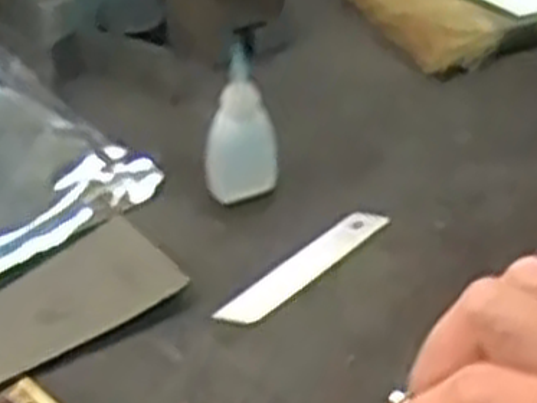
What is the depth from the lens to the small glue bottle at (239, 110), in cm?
55.8
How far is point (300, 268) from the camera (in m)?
0.543
